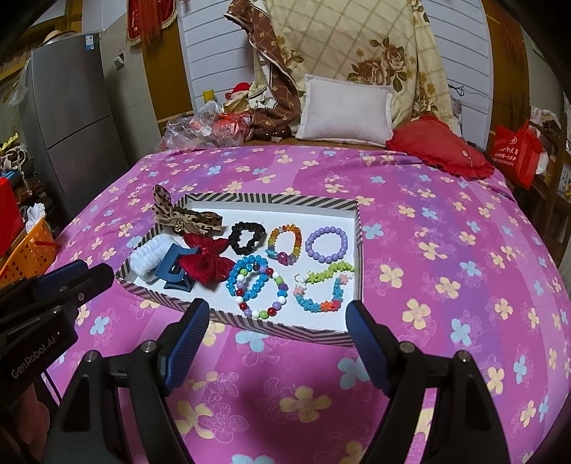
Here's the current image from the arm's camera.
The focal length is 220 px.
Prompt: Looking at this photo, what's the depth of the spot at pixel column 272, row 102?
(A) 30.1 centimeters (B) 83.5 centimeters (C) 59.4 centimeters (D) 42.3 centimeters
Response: (B) 83.5 centimeters

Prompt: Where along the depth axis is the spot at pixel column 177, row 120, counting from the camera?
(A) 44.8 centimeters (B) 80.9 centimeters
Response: (B) 80.9 centimeters

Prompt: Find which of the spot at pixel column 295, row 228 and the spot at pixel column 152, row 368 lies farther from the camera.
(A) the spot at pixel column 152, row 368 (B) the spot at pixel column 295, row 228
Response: (B) the spot at pixel column 295, row 228

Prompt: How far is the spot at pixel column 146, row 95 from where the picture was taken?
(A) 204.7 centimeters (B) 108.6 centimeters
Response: (B) 108.6 centimeters

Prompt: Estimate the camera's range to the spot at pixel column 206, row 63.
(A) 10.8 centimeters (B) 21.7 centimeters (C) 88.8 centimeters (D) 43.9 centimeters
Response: (C) 88.8 centimeters

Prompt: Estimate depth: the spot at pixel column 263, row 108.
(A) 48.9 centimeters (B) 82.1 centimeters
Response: (B) 82.1 centimeters

